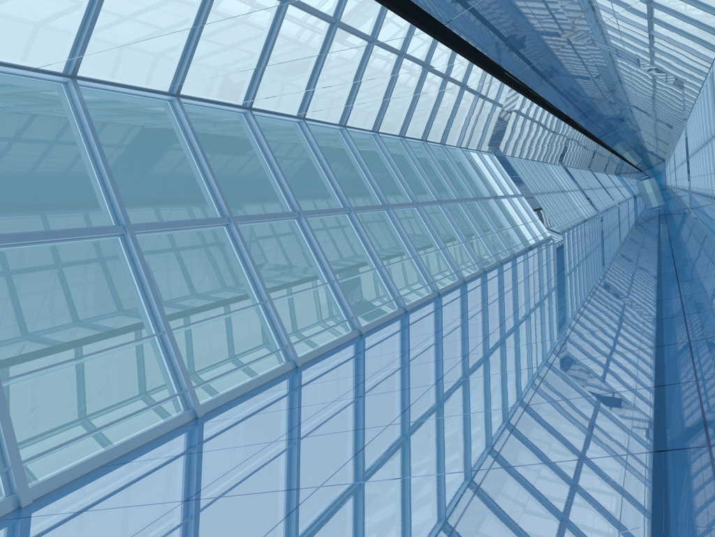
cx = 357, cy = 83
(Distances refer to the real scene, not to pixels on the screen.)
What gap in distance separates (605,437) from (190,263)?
156 ft

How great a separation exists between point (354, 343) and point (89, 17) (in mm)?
6154

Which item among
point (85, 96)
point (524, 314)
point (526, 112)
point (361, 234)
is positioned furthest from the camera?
point (85, 96)

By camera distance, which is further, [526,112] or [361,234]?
[526,112]

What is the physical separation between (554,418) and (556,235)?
21.4m

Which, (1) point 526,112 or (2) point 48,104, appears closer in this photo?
(1) point 526,112

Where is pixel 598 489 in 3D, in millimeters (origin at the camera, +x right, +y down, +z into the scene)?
(992, 1667, 2432)

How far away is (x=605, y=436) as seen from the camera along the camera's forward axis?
2956mm

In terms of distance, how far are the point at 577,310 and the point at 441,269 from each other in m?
25.9

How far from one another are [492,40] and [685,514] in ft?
22.4

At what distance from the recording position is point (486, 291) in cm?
1136

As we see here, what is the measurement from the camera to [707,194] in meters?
20.3

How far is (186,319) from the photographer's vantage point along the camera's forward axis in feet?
150

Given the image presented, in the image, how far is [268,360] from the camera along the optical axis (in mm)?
40821

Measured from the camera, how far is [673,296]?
606cm

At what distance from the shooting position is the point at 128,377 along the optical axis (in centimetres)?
4739

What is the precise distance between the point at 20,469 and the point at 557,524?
4497 mm

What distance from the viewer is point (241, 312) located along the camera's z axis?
4263 cm

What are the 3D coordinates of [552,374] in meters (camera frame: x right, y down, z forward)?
(1.43, 2.13, 4.34)

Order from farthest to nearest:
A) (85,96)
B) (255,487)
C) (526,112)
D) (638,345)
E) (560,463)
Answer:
(85,96)
(526,112)
(638,345)
(255,487)
(560,463)

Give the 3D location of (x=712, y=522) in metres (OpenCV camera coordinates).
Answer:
(1.20, 1.48, 2.00)

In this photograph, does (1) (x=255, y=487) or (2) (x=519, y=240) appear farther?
(2) (x=519, y=240)

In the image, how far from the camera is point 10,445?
15.7ft
